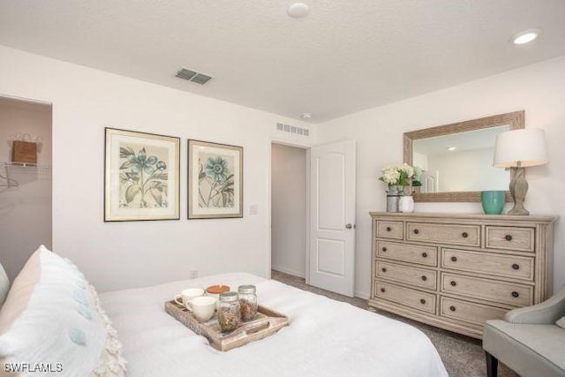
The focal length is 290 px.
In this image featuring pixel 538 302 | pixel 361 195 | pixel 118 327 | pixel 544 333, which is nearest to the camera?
pixel 118 327

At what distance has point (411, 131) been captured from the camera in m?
3.46

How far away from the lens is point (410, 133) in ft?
11.3

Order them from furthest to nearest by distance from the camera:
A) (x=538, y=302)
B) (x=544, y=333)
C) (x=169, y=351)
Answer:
(x=538, y=302), (x=544, y=333), (x=169, y=351)

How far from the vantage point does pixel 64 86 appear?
262 centimetres

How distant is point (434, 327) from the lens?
9.48ft

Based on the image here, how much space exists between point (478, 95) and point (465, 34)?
3.39 feet

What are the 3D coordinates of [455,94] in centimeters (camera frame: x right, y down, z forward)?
(184, -99, 309)

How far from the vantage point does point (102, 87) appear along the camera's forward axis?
9.23 feet

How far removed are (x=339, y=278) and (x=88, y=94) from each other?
11.8 feet

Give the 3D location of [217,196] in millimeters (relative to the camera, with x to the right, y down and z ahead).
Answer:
(-799, 98, 3586)

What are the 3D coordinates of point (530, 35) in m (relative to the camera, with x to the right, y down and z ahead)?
(1.80, -1.11, 2.12)

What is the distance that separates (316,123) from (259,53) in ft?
7.53

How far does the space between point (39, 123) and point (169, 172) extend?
6.94 ft

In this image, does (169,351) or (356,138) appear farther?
(356,138)

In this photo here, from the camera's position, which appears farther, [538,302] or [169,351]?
[538,302]

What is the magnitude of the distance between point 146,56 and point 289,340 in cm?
251

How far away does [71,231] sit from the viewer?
2.64 metres

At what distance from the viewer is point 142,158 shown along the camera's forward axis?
3029mm

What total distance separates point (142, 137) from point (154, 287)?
1700mm

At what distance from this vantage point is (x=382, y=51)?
93.8 inches

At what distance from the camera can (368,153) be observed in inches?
154

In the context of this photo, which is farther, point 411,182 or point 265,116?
point 265,116
